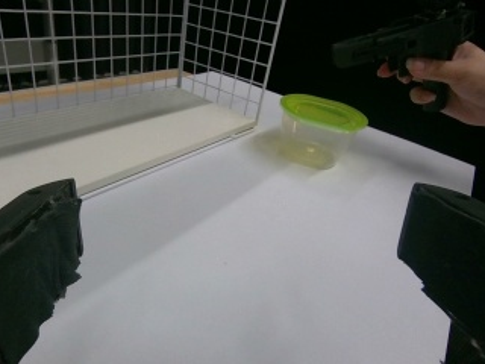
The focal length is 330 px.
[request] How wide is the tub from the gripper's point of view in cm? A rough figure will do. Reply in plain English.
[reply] The tub has a width of 8 cm.
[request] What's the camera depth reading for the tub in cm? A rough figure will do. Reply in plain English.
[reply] The distance between the lens and the tub is 36 cm.
